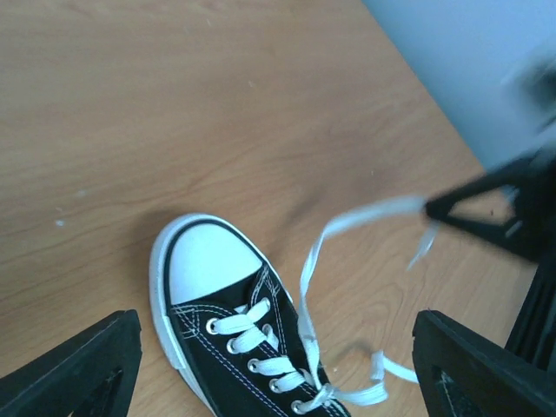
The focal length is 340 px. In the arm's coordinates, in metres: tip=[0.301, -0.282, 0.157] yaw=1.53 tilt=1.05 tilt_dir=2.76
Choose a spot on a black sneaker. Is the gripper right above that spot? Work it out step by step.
Black sneaker: pixel (224, 314)
Going straight down, the gripper lands at: (154, 371)
Error right in the image ≈ 0.025 m
Error up in the image ≈ 0.029 m
Image right, in the arm's axes = (cos(yaw), sin(yaw)) = (cos(1.53), sin(1.53)) = (0.041, 0.999)
Image up, in the arm's axes = (-sin(yaw), cos(yaw)) = (-0.999, 0.041)
Move = error right * image right + error up * image up = 0.025 * (0.041, 0.999) + 0.029 * (-0.999, 0.041) = (-0.028, 0.026) m
New position = tip + move = (0.301, -0.282) + (-0.028, 0.026) = (0.273, -0.256) m
Length of the move = sqrt((-0.028)^2 + 0.026^2) = 0.038 m
Lined up (within 0.02 m)? 0.038 >= 0.02, so no
